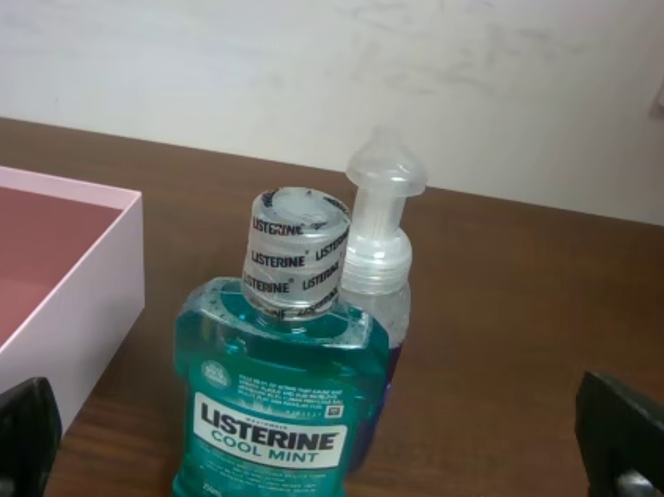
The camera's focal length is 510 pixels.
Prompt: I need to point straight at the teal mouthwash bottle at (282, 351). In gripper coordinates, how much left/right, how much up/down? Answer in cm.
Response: 0.7 centimetres left, then 3.4 centimetres down

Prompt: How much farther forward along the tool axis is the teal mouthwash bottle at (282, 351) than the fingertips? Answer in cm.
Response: 5.8 centimetres

